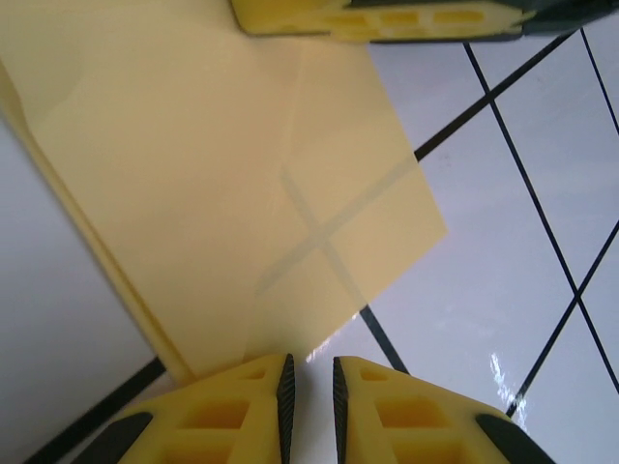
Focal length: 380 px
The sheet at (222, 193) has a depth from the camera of 92 millimeters.
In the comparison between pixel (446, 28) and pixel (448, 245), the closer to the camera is pixel (446, 28).
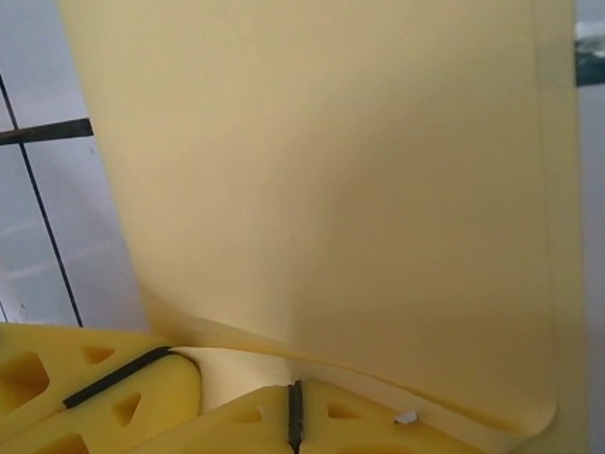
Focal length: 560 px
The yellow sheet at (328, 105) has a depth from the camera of 69 millimeters.
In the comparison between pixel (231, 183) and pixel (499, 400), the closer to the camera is pixel (499, 400).
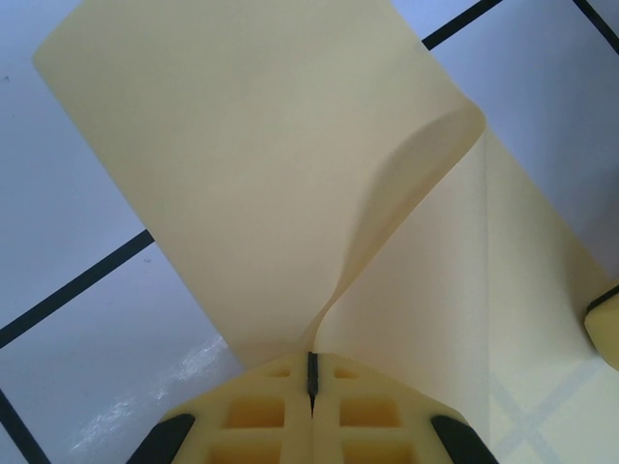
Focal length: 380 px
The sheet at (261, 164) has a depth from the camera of 104 millimeters.
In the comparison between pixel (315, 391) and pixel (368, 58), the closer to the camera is pixel (315, 391).
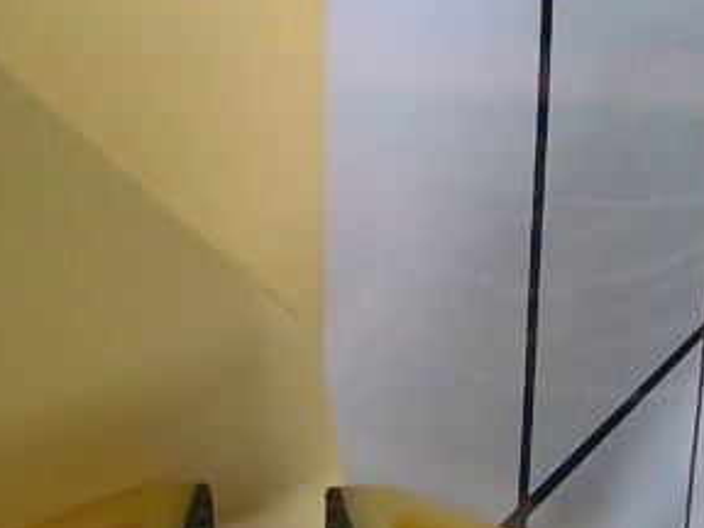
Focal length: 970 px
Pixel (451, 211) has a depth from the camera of 136 millimeters.
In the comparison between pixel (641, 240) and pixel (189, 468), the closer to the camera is pixel (189, 468).
